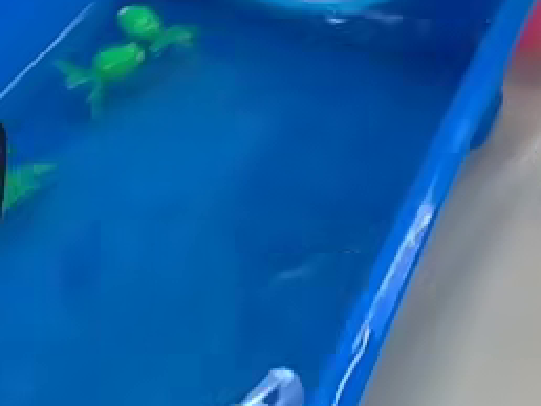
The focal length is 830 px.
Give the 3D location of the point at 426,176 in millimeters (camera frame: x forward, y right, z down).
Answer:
(237, 44, -8)

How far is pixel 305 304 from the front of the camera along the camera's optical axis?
10.60 inches

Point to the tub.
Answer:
[214, 250]

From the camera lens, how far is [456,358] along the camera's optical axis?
10.51 inches

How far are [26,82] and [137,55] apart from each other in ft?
0.16

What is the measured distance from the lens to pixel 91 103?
0.34 m

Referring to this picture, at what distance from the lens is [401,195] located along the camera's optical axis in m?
0.31

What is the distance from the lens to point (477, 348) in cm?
27.1

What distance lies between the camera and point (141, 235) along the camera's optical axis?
289mm

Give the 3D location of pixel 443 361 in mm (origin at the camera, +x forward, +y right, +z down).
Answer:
(265, 55, 50)

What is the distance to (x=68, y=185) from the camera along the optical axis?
1.007 ft

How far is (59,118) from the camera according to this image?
1.082 feet
